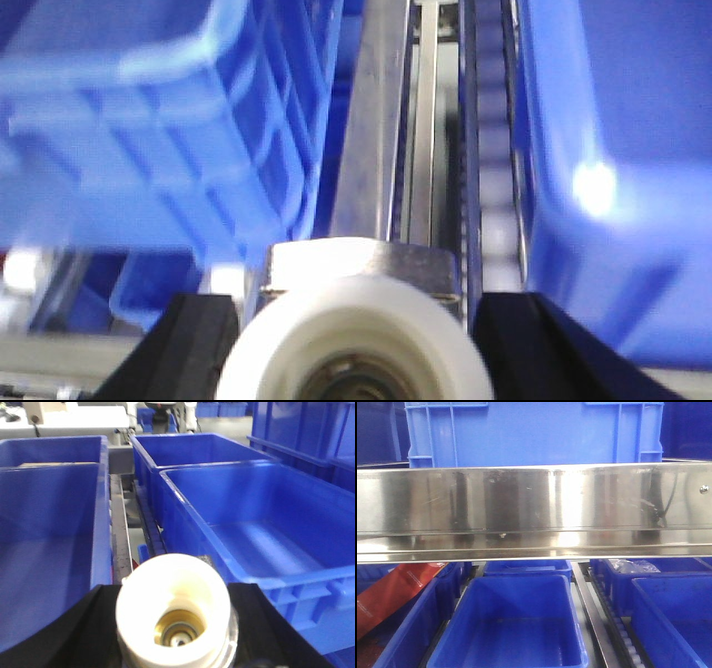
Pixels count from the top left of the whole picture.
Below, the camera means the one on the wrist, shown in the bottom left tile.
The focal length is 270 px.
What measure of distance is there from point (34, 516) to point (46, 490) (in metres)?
0.066

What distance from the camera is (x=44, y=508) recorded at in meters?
0.590

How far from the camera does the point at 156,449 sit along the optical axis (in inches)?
39.45

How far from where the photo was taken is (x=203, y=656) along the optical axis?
78mm

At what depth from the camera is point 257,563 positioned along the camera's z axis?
580 mm

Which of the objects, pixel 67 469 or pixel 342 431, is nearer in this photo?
pixel 67 469

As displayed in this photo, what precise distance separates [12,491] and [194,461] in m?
0.657

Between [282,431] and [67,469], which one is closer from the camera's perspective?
[67,469]

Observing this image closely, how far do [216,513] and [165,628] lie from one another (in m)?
0.606

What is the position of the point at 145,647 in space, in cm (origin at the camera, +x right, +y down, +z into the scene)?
(-0.7, 3.7, 8.1)

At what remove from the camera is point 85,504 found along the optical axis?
0.605m

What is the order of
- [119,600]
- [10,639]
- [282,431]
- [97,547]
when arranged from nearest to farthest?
[119,600]
[97,547]
[10,639]
[282,431]

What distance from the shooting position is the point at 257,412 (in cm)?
99.8

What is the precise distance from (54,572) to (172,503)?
0.258m

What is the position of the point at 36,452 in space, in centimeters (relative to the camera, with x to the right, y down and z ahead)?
(-42.7, -22.5, 88.5)

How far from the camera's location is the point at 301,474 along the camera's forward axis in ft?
1.988

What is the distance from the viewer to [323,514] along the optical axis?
0.556 meters
